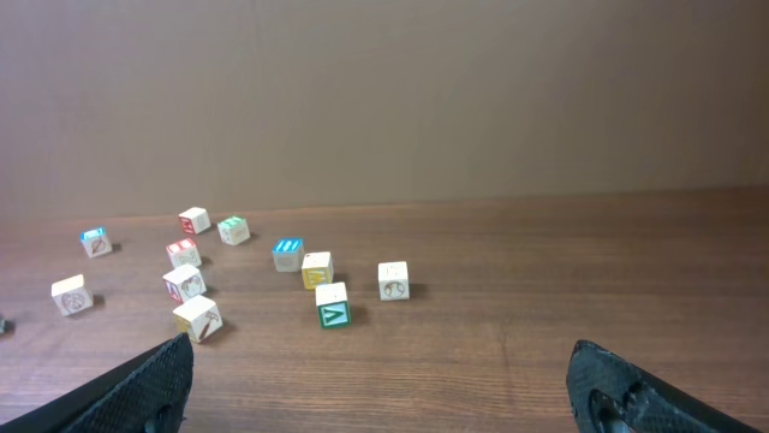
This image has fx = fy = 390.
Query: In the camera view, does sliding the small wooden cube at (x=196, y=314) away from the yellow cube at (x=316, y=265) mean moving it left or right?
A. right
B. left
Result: B
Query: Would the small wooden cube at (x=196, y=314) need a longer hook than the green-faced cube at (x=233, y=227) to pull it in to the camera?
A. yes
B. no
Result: B
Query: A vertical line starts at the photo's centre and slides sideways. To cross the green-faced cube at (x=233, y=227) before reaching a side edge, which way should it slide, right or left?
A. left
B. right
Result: A
